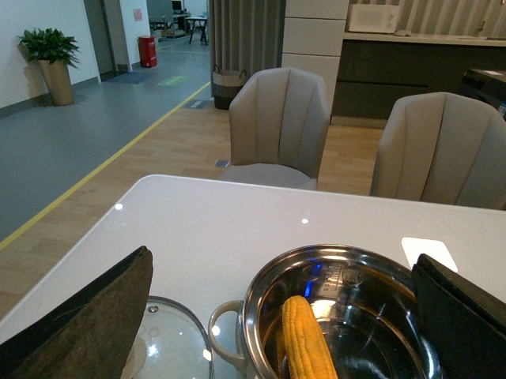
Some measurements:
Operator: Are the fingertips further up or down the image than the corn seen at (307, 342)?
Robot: up
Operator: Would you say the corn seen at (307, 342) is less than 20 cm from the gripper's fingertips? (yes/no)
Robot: no
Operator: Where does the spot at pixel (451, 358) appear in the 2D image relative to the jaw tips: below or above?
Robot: below
